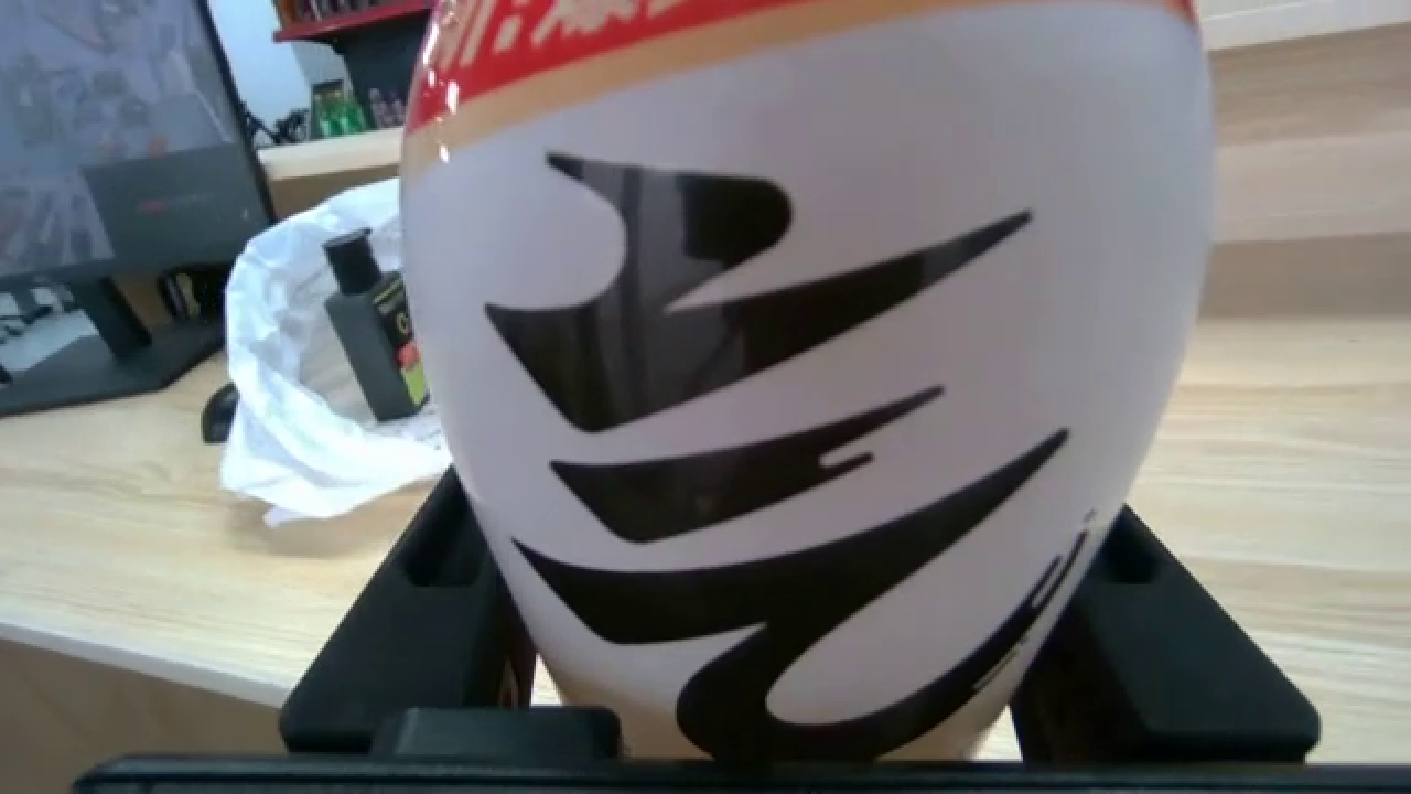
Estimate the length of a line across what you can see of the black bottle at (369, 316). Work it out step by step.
Actual size ≈ 13.9 cm
Endpoints: (351, 232), (391, 417)
Size in the image = √((391 − 351)² + (417 − 232)²) = 189 px
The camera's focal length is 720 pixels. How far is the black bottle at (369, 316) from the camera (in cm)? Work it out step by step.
Distance from the camera = focal length × actual size / size in the image = 720 × 13.9 / 189 = 53.0 cm
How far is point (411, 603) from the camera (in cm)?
7.7
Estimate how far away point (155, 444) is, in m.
0.604
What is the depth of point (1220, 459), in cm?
35.0
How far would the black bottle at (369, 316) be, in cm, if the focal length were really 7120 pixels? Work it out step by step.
Distance from the camera = focal length × actual size / size in the image = 7120 × 13.9 / 189 = 523.6 cm
